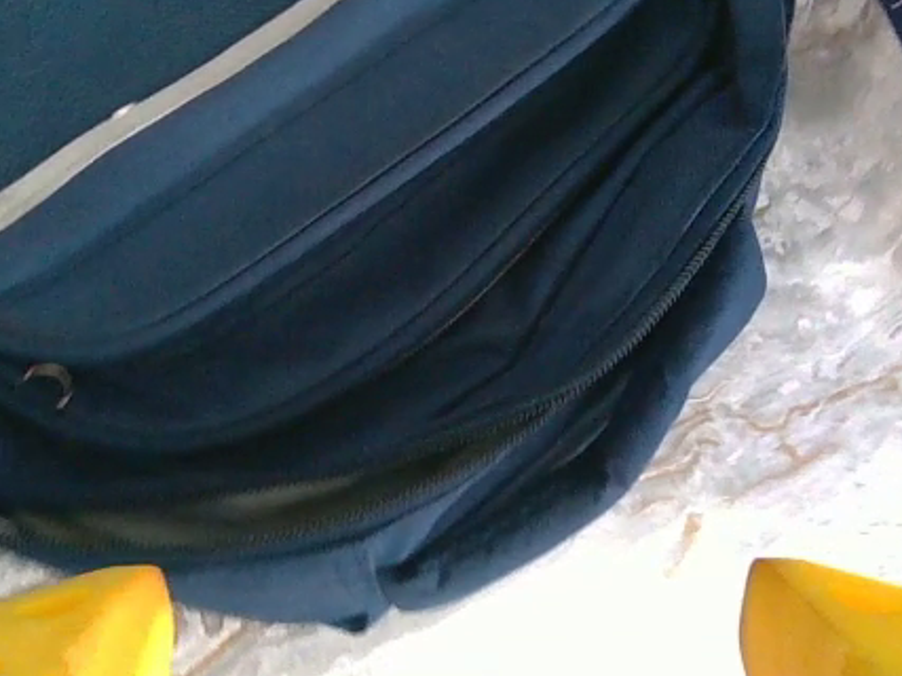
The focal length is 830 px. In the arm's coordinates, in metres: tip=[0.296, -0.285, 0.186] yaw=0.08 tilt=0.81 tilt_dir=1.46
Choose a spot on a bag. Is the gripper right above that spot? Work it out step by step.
Bag: at (284, 106)
Going straight down, the gripper lands at: (360, 604)
Error right in the image ≈ -0.026 m
Error up in the image ≈ 0.122 m
Image right, in the arm's axes = (cos(yaw), sin(yaw)) = (cos(0.08), sin(0.08)) = (0.997, 0.080)
Image up, in the arm's axes = (-sin(yaw), cos(yaw)) = (-0.080, 0.997)
Move = error right × image right + error up × image up = -0.026 × (0.997, 0.080) + 0.122 × (-0.080, 0.997) = (-0.036, 0.120) m
Goal = tip + move = (0.296, -0.285) + (-0.036, 0.120) = (0.260, -0.165) m
Length of the move = √((-0.036)² + 0.120²) = 0.125 m
Lined up (within 0.02 m)? 0.125 ≥ 0.02, so no
